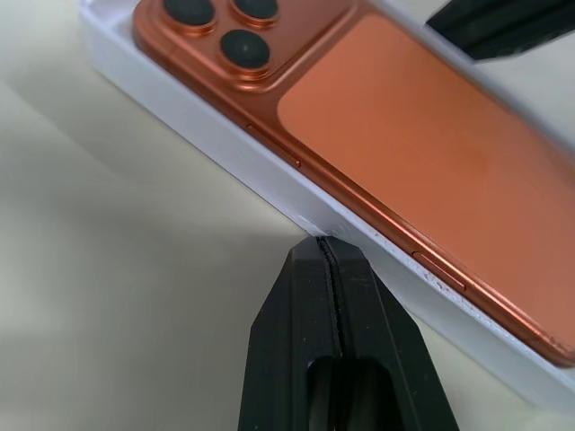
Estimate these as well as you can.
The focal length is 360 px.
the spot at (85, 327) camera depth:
0.081 metres
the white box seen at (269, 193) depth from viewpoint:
0.099 metres
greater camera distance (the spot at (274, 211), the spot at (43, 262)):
the spot at (274, 211)
